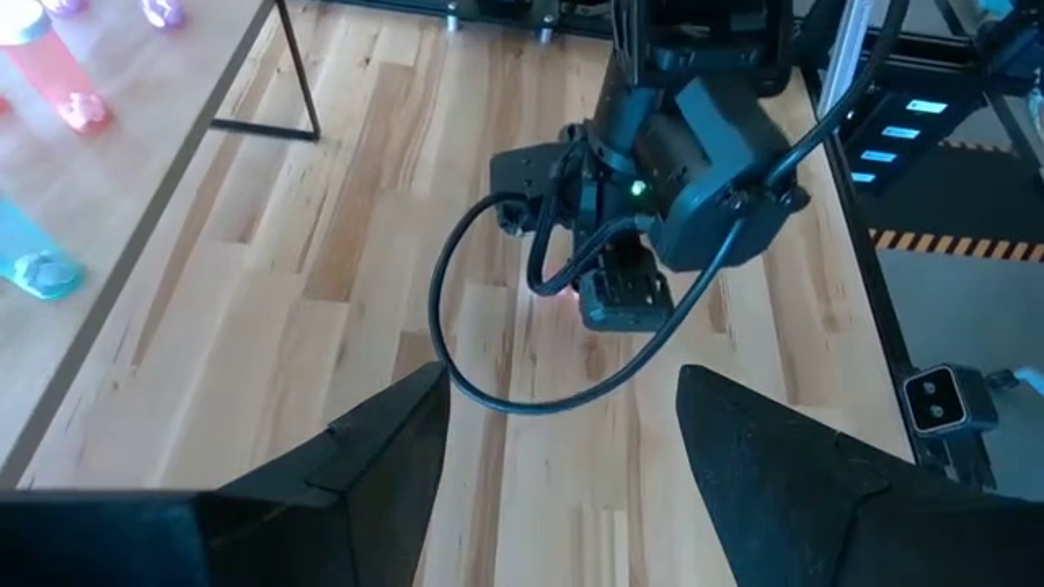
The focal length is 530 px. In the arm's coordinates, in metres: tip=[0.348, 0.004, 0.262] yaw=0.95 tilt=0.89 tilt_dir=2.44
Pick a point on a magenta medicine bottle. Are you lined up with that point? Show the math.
Magenta medicine bottle: pixel (35, 48)
Spot straight below the gripper: (502, 544)
Error right in the picture: about -0.238 m
Error up in the picture: about 0.191 m
Picture right, in the arm's axes = (cos(yaw), sin(yaw)) = (cos(0.95), sin(0.95)) = (0.582, 0.813)
Picture up, in the arm's axes = (-sin(yaw), cos(yaw)) = (-0.813, 0.582)
Move = error right * picture right + error up * picture up = -0.238 * (0.582, 0.813) + 0.191 * (-0.813, 0.582) = (-0.294, -0.082) m
Goal = tip + move = (0.348, 0.004) + (-0.294, -0.082) = (0.054, -0.078) m
Length of the move = sqrt((-0.294)^2 + (-0.082)^2) = 0.305 m
Lined up (within 0.02 m)? 0.305 >= 0.02, so no
